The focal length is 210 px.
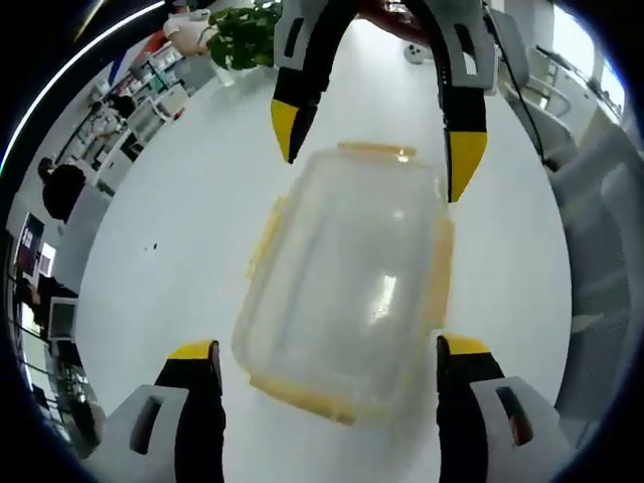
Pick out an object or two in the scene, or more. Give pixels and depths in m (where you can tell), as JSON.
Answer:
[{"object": "yellow latch", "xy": [299, 392], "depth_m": 0.151}, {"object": "container", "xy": [347, 277], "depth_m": 0.186}, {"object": "green plant", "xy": [239, 28]}, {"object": "white table", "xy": [171, 231], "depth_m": 0.281}]

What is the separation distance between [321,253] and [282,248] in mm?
42

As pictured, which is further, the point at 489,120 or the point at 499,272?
the point at 489,120

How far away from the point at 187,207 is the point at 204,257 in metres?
0.118

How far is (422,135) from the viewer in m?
0.244

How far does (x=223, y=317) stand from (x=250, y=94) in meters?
0.543

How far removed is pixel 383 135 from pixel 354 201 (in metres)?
0.120

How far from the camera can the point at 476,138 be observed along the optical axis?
84mm

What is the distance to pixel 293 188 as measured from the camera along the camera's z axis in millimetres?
248

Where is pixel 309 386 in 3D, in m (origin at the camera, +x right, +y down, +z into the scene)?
(-0.015, 0.123, 0.152)

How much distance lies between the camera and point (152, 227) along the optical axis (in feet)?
1.004

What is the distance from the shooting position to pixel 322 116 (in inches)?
12.06

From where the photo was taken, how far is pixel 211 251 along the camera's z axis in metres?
0.240

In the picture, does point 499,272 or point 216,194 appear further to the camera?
point 216,194

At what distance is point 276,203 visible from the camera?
0.244m

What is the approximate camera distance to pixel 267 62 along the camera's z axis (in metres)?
0.409

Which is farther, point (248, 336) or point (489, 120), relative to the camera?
point (489, 120)

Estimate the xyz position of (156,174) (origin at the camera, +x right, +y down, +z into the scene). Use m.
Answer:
(-0.446, -0.176, 0.404)
